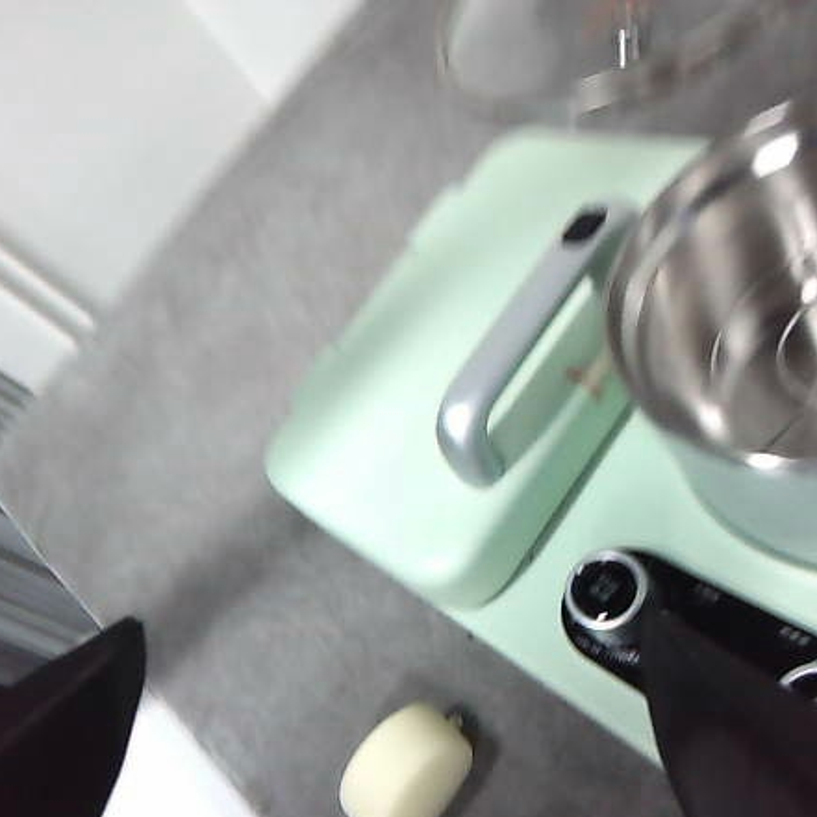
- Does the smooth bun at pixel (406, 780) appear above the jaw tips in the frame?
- no
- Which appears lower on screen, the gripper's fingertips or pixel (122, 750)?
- pixel (122, 750)
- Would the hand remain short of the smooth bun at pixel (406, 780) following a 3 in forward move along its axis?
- yes
